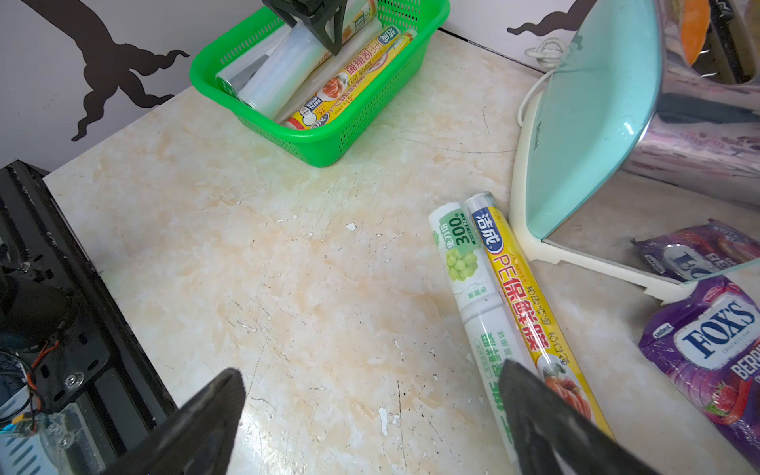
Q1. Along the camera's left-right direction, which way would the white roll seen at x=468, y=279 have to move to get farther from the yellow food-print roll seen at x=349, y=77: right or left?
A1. Right

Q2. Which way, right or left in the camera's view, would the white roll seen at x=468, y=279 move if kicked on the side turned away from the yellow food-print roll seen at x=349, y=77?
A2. Left

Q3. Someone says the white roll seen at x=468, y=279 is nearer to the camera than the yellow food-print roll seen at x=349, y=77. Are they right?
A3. Yes

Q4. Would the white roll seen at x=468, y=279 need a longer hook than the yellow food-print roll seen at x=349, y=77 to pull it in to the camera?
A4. No

